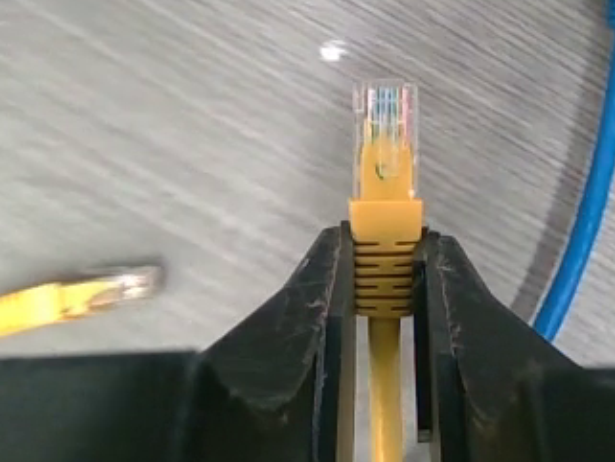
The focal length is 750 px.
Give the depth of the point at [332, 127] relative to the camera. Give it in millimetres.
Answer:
191 millimetres, roughly.
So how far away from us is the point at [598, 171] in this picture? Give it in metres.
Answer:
Around 0.170 metres.
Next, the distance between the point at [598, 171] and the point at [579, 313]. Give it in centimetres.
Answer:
Straight line: 4.1 centimetres.
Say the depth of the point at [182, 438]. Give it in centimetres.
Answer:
It's roughly 4.2 centimetres from the lens.
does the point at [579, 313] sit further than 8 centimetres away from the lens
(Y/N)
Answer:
Y
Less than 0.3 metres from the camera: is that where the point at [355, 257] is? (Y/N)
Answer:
Y
